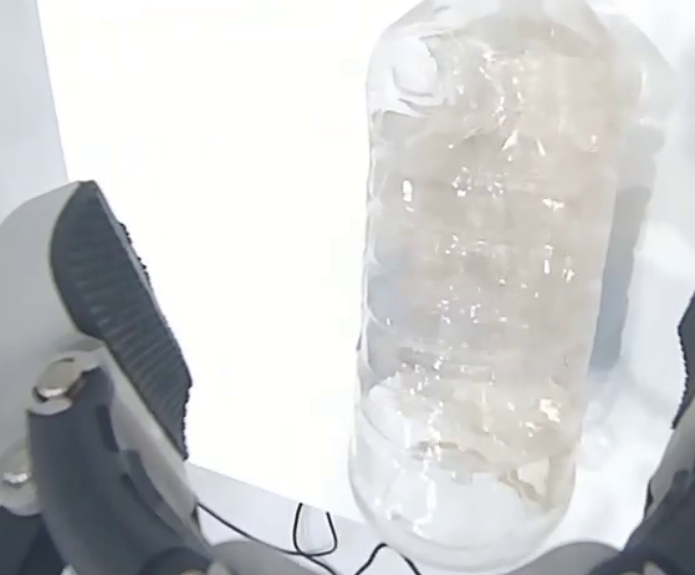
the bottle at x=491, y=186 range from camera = 5.2 in.
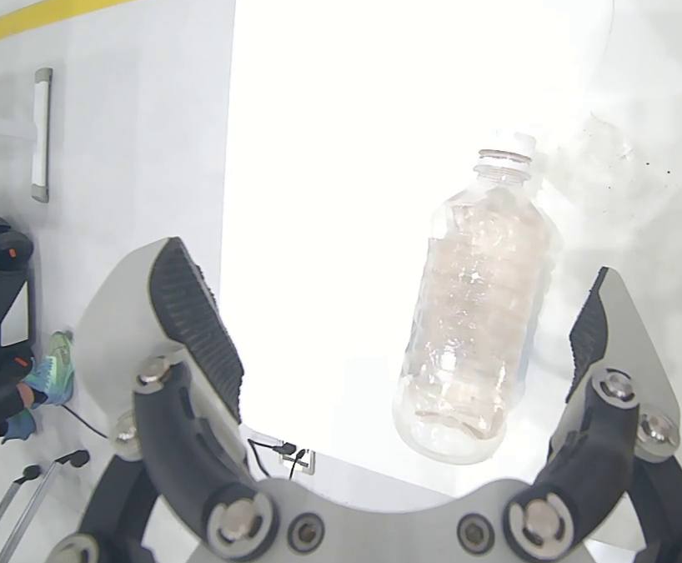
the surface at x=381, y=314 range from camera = 11.4 in.
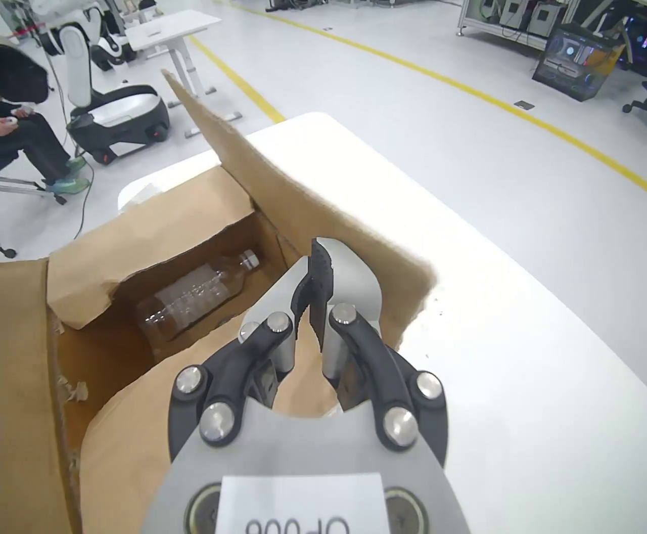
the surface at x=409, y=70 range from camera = 83.4 in.
